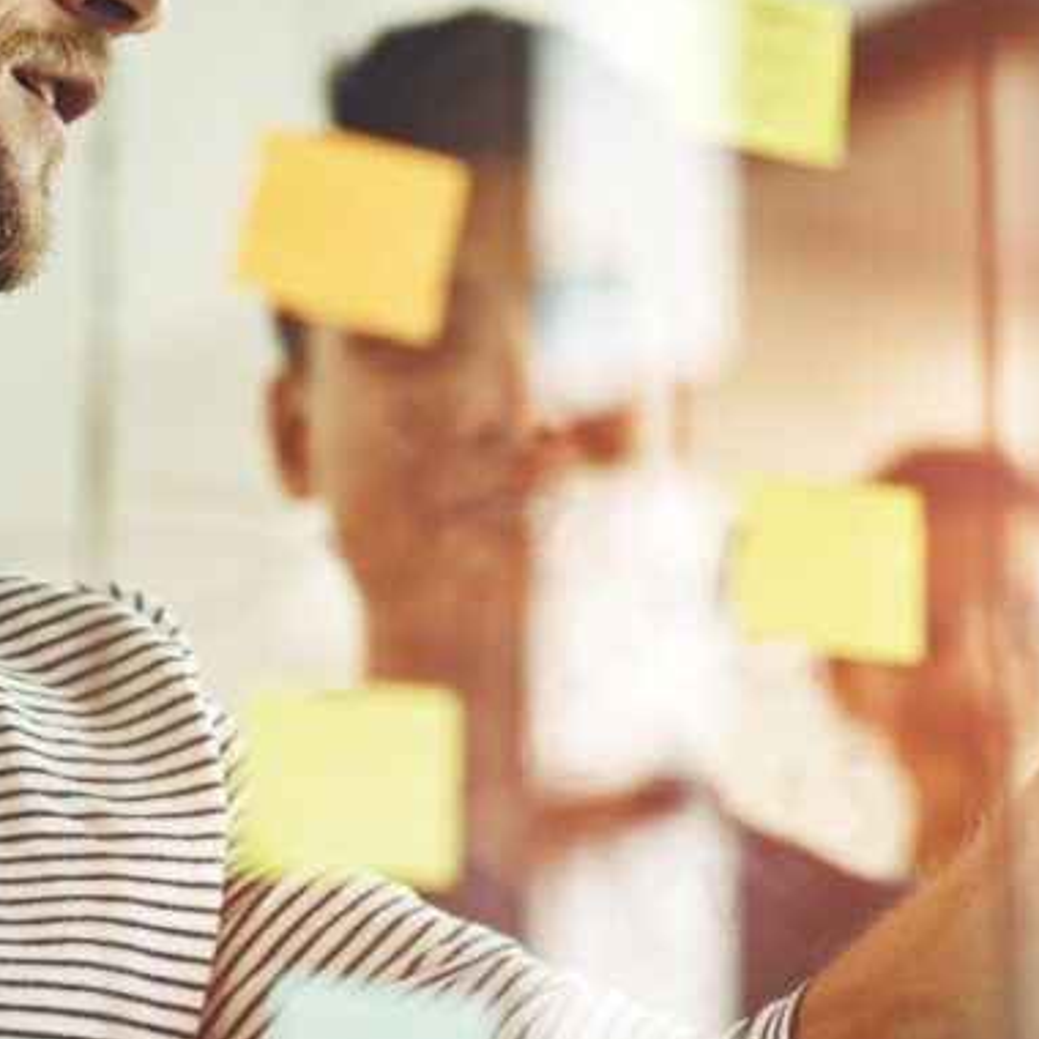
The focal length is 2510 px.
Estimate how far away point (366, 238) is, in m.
1.152
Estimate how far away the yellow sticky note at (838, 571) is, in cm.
125.2
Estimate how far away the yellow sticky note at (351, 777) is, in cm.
111.1
